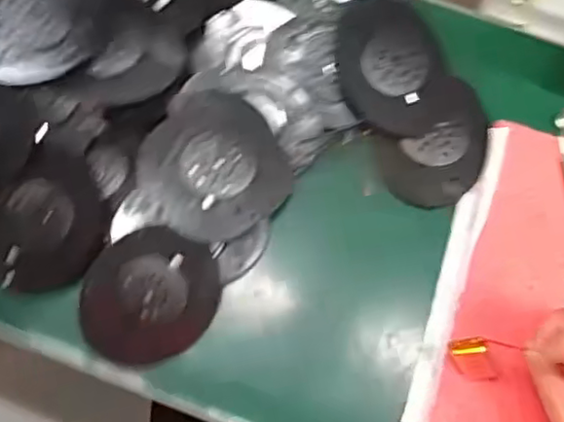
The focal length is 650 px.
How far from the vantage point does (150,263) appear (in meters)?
0.359

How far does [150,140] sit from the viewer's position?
0.372 meters

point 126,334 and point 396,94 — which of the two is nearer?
point 126,334

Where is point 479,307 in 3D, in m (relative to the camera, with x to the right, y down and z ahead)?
(0.116, 0.057, 0.384)

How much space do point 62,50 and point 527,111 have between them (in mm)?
287

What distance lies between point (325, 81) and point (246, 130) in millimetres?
59

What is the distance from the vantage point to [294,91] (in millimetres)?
389

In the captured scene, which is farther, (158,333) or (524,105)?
(524,105)

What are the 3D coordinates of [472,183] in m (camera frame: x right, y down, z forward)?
(0.117, -0.017, 0.401)

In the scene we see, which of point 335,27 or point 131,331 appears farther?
point 335,27

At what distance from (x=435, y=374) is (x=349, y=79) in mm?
180

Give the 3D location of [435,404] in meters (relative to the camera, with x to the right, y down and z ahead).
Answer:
(0.085, 0.107, 0.362)

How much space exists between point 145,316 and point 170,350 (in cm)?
2.4

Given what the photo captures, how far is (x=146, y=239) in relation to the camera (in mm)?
358

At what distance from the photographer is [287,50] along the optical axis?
396mm

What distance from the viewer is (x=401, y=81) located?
1.299ft

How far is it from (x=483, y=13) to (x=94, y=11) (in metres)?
0.248

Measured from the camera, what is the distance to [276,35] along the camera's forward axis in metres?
0.398

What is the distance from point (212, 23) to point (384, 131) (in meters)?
0.125

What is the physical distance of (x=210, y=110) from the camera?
1.250ft

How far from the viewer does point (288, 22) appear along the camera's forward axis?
15.81 inches
